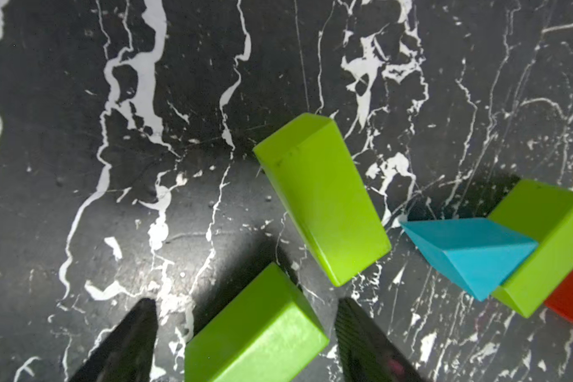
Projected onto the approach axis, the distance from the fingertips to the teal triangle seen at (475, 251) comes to 1.3 in.
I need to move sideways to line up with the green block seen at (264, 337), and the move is 0.2 in right.
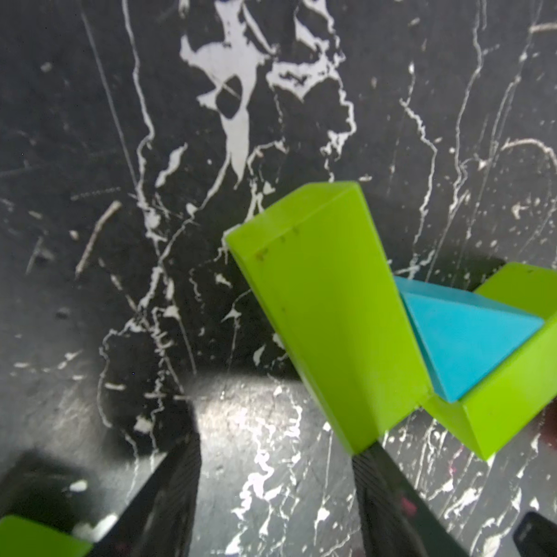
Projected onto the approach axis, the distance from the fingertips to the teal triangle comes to 0.2 in.
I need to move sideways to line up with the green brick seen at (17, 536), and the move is 2.6 in left.
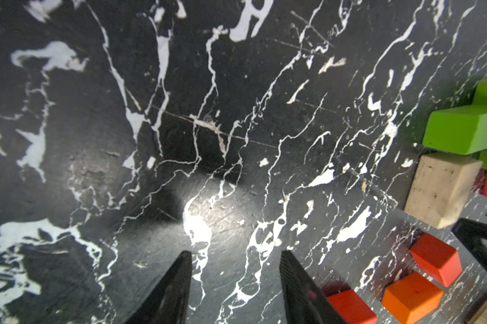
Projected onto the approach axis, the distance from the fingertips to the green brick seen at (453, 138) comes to 3.0 in.
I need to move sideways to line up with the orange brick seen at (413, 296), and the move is 8.4 in right.
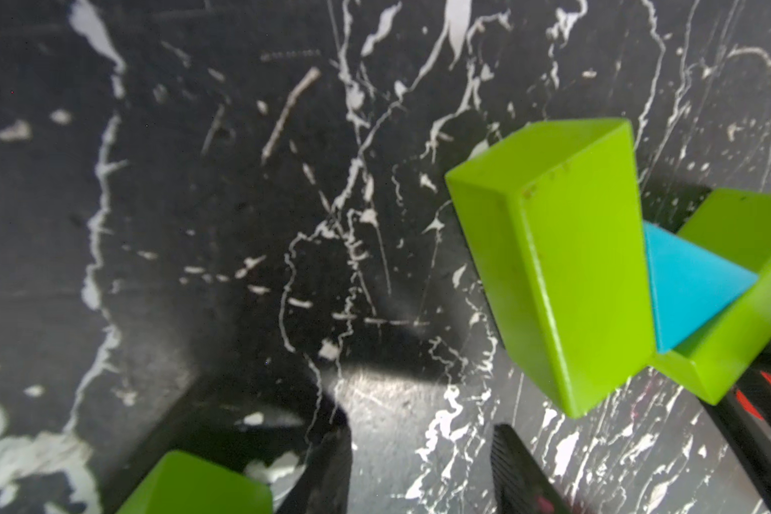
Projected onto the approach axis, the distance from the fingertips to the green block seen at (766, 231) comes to 1.1 in.
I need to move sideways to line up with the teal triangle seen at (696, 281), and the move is 2.7 in right.
